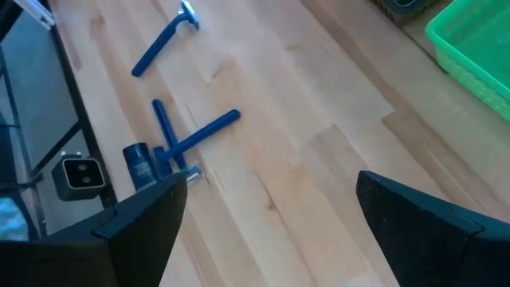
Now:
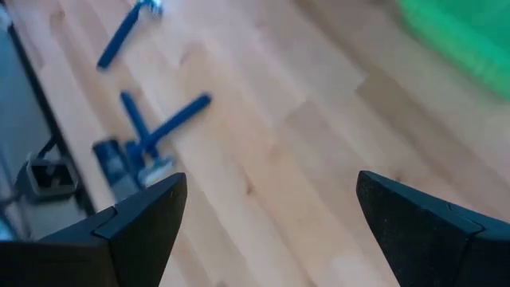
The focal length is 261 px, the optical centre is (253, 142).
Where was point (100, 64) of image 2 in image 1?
[134, 72]
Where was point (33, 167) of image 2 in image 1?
[66, 161]
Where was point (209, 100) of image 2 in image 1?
[238, 115]
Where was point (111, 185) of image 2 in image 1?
[137, 188]
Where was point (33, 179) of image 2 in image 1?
[66, 174]
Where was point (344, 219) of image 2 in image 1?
[362, 243]
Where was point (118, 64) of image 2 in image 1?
[152, 73]
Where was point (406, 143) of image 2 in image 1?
[427, 176]
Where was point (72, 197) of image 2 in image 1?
[98, 196]
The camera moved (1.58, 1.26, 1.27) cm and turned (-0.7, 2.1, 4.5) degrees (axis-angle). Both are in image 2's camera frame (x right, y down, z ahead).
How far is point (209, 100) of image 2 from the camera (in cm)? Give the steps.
Match in image 1: (238, 115)
Lens distortion: small
Without the rotation = (238, 115) rotated by (0.7, -2.1, -4.5) degrees = (226, 113)
Parallax in x = 226 - 209 = 17 px
Pixels from centre = 226 - 253 = -27 px
Depth = (focal length * move right - pixels from centre * move ahead) / parallax = (261 * 1.58 - (-27) * 1.27) / 17 = (412.38 - (-34.29)) / 17 = 446.67 / 17 = 26.3 cm
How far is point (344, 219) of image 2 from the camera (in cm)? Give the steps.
Match in image 1: (362, 243)
Lens distortion: small
Without the rotation = (362, 243) rotated by (0.7, -2.1, -4.5) degrees = (358, 230)
Parallax in x = 358 - 344 = 14 px
Pixels from centre = 358 - 253 = 105 px
Depth = (focal length * move right - pixels from centre * move ahead) / parallax = (261 * 1.58 - 105 * 1.27) / 14 = (412.38 - 133.35) / 14 = 279.03 / 14 = 19.9 cm
